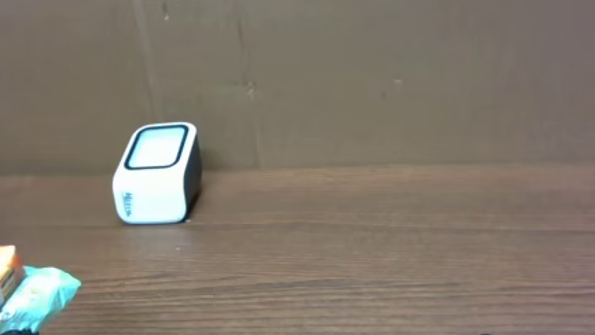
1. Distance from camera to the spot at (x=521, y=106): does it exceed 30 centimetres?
Yes.
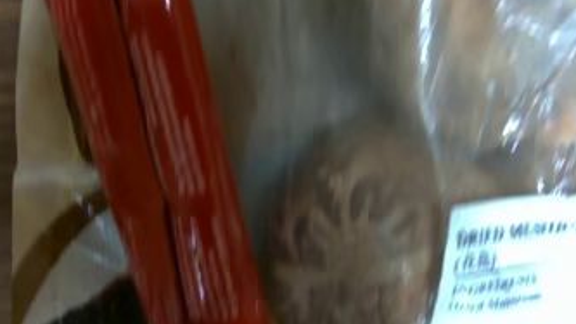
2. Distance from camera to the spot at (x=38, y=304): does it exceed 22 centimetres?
No.
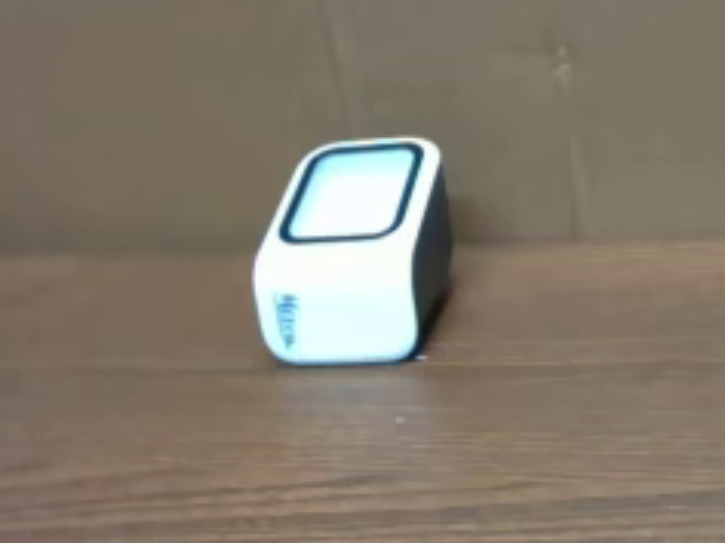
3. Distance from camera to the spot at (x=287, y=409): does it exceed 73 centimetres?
No.
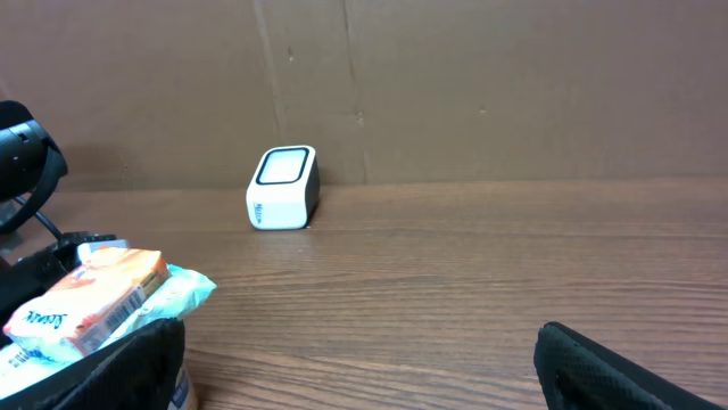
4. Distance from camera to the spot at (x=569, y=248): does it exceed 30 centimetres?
Yes.
